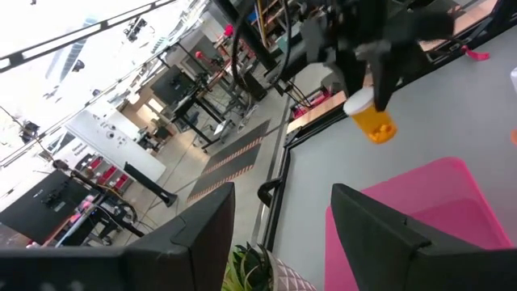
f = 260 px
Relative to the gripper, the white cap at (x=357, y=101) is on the right.
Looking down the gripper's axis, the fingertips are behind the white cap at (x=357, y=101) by 24.7 cm.
